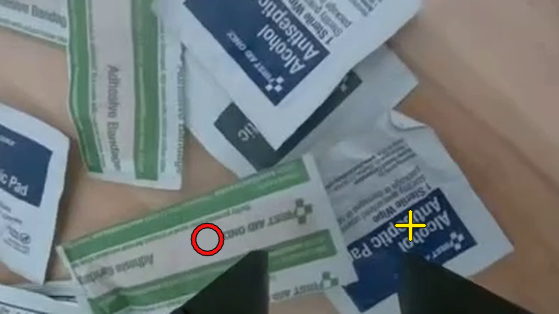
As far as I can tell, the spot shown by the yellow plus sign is 11.8 cm from the camera.
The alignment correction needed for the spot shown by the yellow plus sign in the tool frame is 2.0 cm to the right and 0.7 cm up.
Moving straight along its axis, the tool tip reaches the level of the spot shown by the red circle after 2.2 cm.
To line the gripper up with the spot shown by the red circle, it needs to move 3.5 cm to the left.
